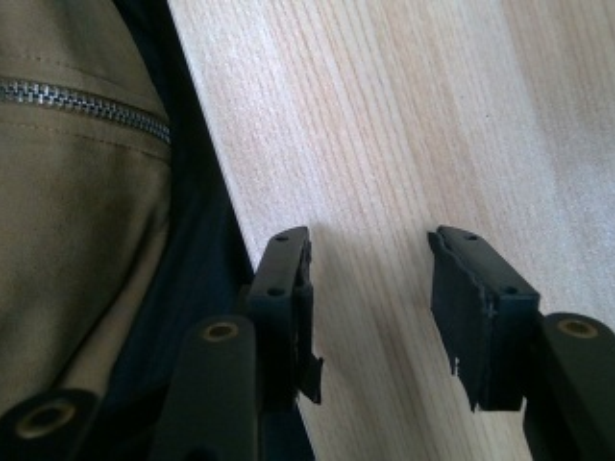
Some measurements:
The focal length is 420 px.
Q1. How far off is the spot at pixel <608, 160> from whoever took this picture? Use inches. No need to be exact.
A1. 4 in

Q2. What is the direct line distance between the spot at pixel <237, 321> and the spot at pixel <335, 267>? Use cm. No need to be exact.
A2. 5 cm

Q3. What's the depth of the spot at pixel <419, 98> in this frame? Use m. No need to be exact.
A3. 0.11 m

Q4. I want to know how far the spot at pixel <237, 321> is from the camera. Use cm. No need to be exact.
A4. 7 cm

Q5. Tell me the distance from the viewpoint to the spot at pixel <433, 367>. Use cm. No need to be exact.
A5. 11 cm

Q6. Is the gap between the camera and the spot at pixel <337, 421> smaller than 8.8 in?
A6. yes

